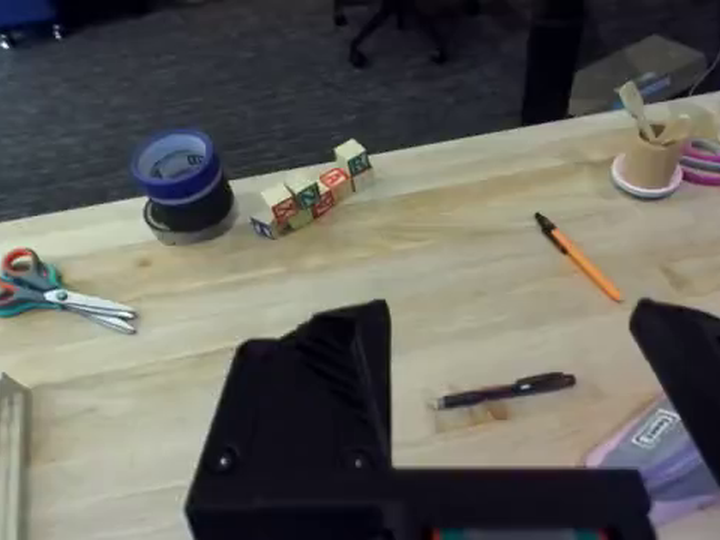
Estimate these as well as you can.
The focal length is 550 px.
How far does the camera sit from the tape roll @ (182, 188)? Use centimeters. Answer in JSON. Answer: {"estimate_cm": 62.8}
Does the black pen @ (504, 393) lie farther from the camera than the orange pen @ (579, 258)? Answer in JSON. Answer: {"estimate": false}
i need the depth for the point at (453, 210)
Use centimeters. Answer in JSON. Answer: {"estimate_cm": 67.4}
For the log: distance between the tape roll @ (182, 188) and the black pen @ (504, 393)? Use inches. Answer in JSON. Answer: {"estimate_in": 16.3}
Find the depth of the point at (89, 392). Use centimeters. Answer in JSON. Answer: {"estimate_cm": 58.5}
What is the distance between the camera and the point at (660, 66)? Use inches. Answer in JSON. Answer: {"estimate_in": 77.7}
